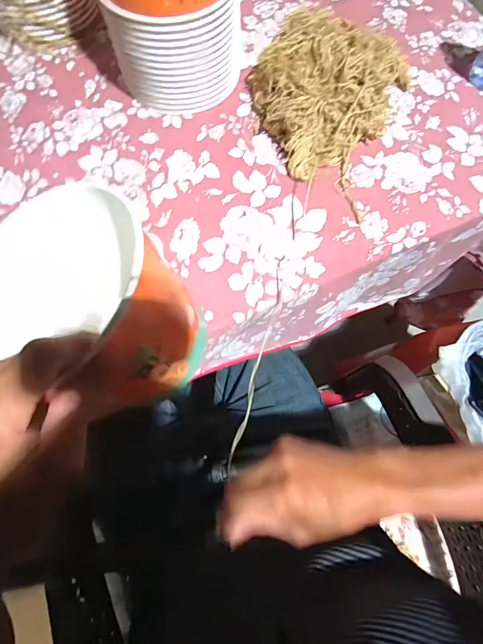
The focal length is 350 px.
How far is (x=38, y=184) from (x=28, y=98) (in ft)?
0.508

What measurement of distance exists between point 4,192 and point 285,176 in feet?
1.164

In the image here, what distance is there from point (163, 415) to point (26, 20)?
0.607m

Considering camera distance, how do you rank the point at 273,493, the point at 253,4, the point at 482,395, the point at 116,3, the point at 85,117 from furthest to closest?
the point at 482,395 > the point at 253,4 > the point at 85,117 > the point at 116,3 > the point at 273,493

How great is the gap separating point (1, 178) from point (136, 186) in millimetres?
171

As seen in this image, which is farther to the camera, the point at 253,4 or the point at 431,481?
the point at 253,4

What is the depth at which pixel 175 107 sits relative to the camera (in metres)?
0.475

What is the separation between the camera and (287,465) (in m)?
0.279

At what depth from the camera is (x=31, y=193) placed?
434mm

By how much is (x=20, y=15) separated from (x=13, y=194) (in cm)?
26.5

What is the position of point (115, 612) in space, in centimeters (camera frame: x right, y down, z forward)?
(-17.0, 39.2, 47.1)

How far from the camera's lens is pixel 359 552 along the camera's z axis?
30.3cm

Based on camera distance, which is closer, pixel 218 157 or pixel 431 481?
pixel 431 481

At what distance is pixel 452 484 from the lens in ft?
0.945

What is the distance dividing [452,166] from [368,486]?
414 mm

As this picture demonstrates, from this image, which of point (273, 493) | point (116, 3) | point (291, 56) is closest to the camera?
point (273, 493)

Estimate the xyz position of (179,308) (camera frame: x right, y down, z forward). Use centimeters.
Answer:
(-4.7, -1.1, 26.5)

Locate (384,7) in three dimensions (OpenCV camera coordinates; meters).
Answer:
(0.230, -0.507, 0.551)

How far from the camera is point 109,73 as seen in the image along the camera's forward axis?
1.628 ft

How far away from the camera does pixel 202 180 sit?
0.442 meters

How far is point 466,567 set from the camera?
1.524ft

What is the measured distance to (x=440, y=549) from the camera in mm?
522

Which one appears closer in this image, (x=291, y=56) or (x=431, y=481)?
(x=431, y=481)
